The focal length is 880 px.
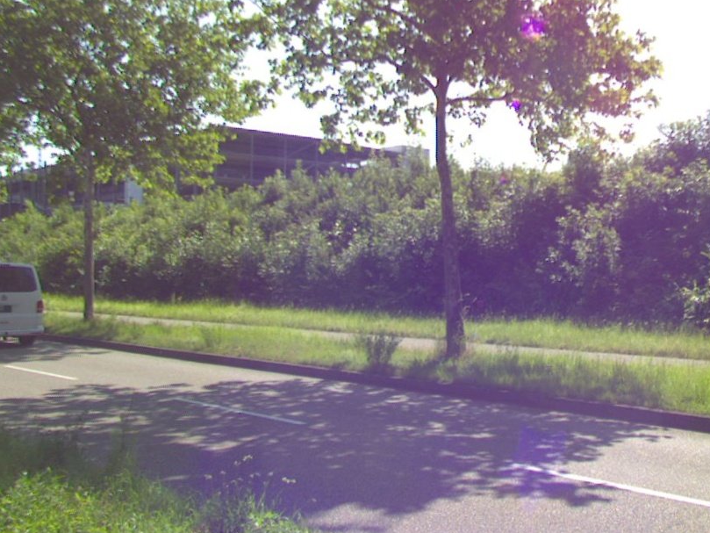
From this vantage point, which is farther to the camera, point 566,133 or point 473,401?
point 566,133

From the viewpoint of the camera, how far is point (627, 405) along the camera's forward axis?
398 inches

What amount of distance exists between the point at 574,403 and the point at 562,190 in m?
20.5

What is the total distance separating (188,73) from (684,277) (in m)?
16.2

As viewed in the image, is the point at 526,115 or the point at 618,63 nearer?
the point at 618,63

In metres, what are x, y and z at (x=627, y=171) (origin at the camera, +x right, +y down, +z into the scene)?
(9.83, -3.35, 30.66)

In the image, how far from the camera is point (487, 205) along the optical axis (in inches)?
1304

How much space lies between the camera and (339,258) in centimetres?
3412

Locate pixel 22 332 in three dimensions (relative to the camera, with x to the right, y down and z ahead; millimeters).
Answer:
(-6969, 1356, 19825)

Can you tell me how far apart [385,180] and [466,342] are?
3047 centimetres

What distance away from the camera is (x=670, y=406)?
382 inches

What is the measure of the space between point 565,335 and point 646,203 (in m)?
6.95

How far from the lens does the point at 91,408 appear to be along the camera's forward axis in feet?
36.8

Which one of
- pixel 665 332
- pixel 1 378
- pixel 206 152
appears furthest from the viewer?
pixel 206 152

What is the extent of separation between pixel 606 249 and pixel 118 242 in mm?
34405

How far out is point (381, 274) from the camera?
33.3 m

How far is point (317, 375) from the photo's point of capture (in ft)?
47.5

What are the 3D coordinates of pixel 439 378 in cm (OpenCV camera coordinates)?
(123, 158, 1259)

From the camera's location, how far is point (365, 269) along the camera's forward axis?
109 ft

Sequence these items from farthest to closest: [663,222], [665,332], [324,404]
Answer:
[663,222], [665,332], [324,404]

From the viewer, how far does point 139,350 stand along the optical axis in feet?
63.3

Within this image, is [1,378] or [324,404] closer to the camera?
[324,404]

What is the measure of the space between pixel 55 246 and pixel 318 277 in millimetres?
27141
